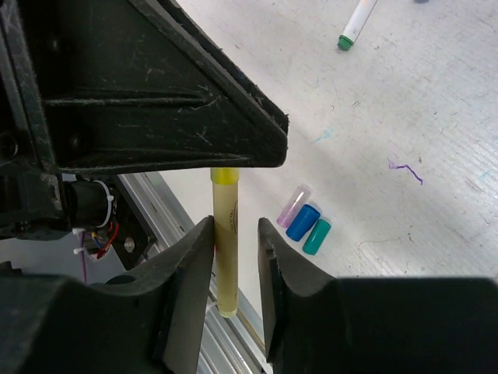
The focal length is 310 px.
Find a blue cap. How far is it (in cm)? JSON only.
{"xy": [308, 214], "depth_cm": 25.7}
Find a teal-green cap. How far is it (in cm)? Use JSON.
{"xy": [322, 227], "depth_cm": 25.6}
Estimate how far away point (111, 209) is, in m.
0.411
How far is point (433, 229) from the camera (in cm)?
21.6
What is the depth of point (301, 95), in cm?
27.5
